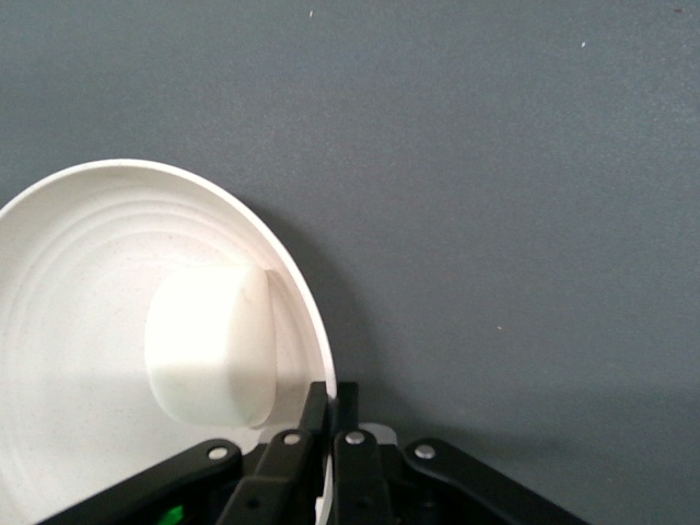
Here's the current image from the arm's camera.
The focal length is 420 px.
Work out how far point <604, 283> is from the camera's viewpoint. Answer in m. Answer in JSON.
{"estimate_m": 0.156}
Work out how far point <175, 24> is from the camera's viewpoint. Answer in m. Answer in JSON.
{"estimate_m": 0.195}
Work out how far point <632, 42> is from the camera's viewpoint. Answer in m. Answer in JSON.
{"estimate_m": 0.153}
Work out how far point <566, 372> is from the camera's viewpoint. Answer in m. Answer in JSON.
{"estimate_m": 0.158}
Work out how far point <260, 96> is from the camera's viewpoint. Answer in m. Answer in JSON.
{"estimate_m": 0.185}
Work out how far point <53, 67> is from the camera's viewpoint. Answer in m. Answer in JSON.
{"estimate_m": 0.210}
